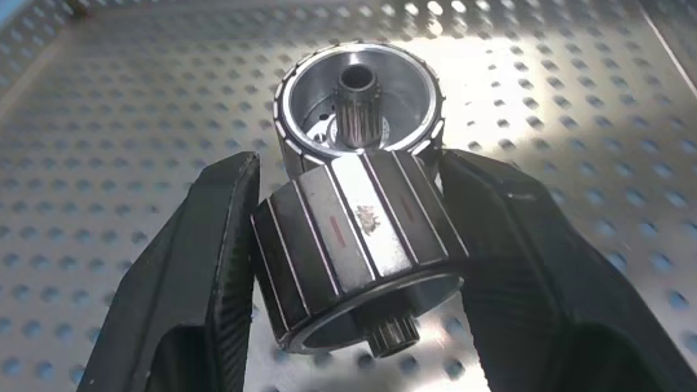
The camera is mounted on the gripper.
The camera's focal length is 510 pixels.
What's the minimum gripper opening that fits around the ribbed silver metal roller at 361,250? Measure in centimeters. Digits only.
3.2
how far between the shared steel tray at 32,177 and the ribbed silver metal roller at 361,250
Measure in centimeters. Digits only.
23.7
